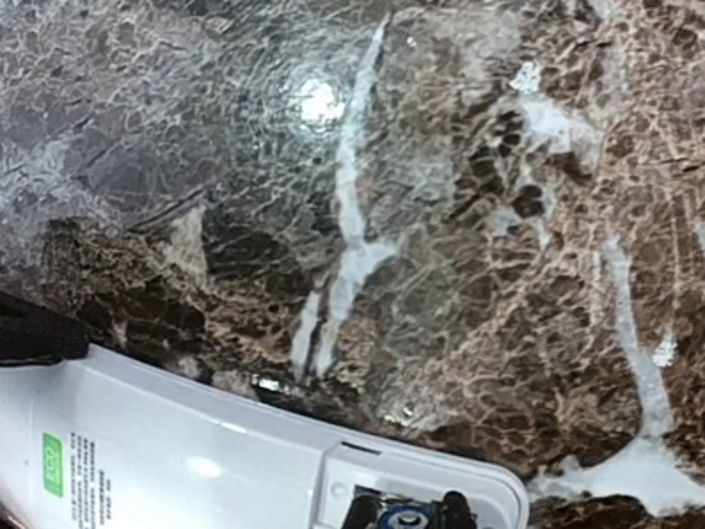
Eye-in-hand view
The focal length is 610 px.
Query: Suppose the camera were aimed squarely at the blue battery at 405,524. Which way, right or left, should it pan to center the green ECO sticker at 54,450?
Result: left
Query: To help someone find the blue battery at 405,524, should I tell them to look right of the green ECO sticker at 54,450 in the image?
Result: yes
